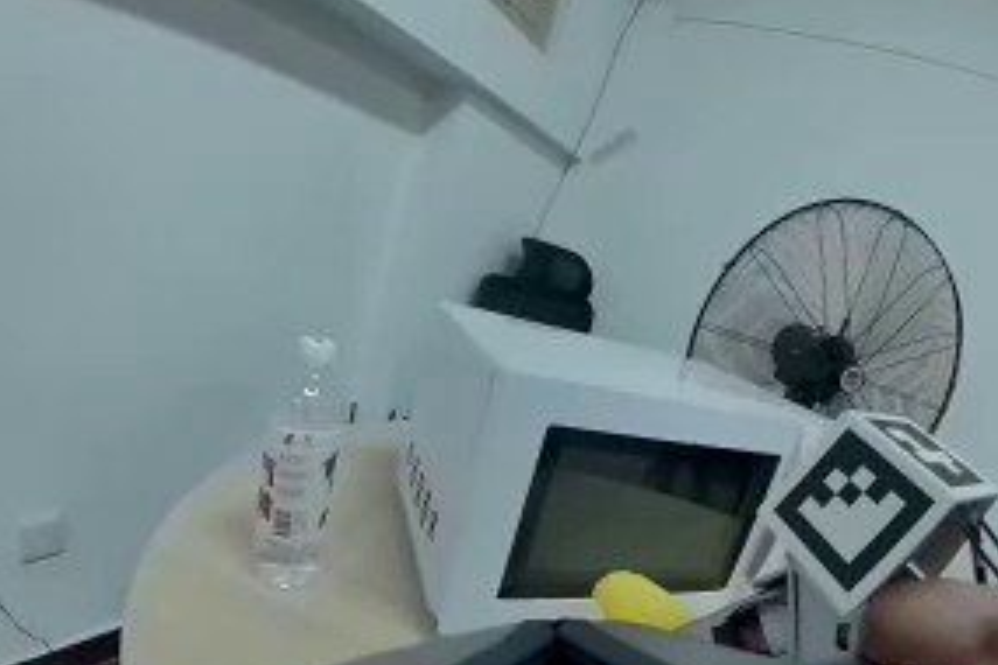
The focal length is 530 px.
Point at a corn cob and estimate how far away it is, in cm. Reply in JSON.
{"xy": [635, 607], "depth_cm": 30.5}
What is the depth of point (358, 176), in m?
1.207
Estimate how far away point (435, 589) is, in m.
0.429
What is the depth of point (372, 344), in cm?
143.1
